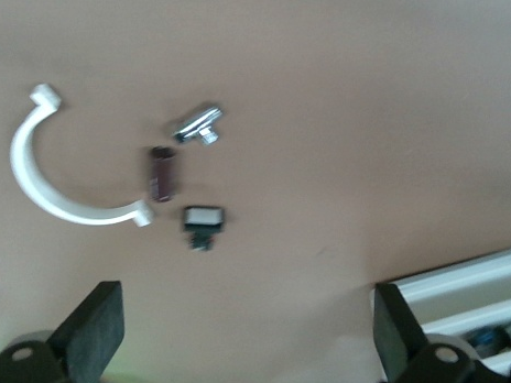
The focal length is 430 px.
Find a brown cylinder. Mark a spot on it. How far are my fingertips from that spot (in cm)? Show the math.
Where the fingertips would meet: at (248, 306), depth ≈ 16.4 cm
Brown cylinder: at (163, 156), depth ≈ 48.7 cm
Forward = object depth - fingertip depth = 48.7 - 16.4 = 32.3 cm
Right of the fingertips ≈ -11.7 cm
Down from the fingertips ≈ -4.9 cm
Total distance = √(forward² + right² + down²) = √(32.3² + (-11.7)² + (-4.9)²) = 34.7 cm
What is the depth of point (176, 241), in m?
0.57
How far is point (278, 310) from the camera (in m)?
0.65
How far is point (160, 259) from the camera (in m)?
0.58
